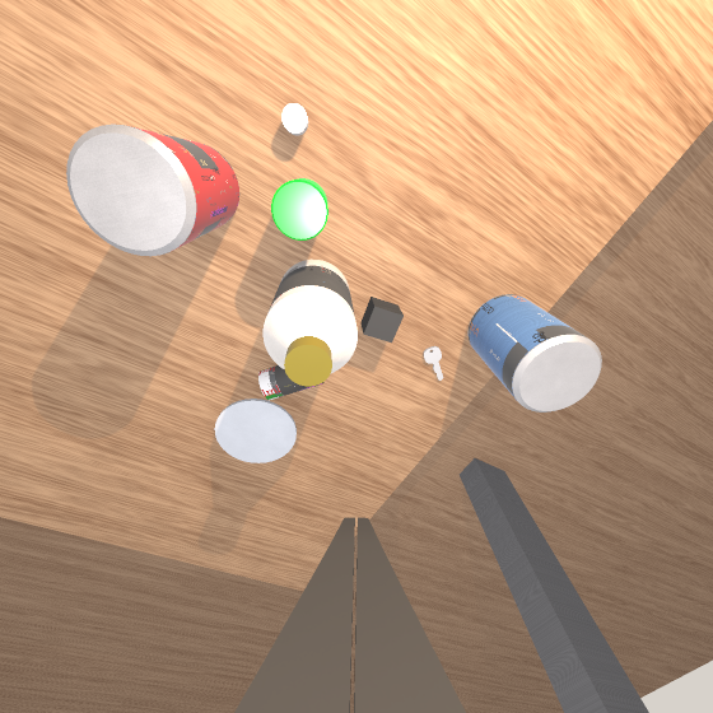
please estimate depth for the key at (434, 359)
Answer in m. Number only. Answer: 0.391
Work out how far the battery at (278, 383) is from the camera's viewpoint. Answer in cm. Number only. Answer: 35.6
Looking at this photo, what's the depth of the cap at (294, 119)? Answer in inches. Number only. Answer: 10.5
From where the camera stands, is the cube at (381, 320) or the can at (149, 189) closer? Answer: can
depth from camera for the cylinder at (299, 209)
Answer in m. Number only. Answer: 0.252
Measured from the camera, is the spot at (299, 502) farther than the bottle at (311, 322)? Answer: Yes.
